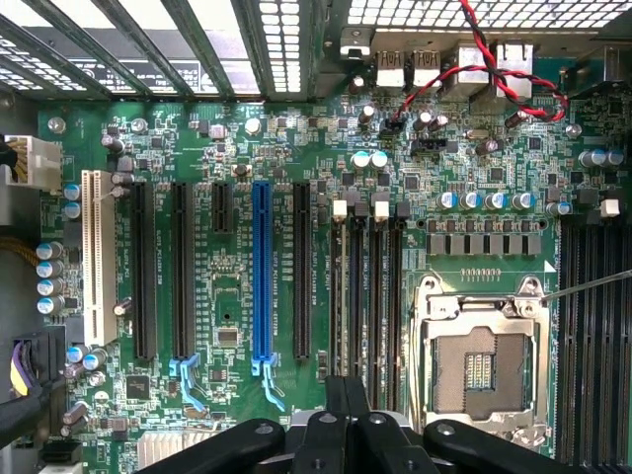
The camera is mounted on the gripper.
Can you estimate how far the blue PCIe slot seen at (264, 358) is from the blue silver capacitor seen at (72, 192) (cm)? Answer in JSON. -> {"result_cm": 12.8}
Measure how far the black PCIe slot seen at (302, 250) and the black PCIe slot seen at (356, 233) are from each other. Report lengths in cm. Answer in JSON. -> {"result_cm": 3.0}
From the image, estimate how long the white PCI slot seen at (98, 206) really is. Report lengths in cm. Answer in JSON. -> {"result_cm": 8.5}
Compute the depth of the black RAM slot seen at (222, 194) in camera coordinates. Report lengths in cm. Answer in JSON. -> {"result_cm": 19.7}
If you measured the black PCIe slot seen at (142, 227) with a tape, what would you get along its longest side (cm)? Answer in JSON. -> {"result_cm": 8.9}
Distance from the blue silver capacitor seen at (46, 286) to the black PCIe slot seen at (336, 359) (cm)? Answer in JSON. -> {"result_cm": 15.2}
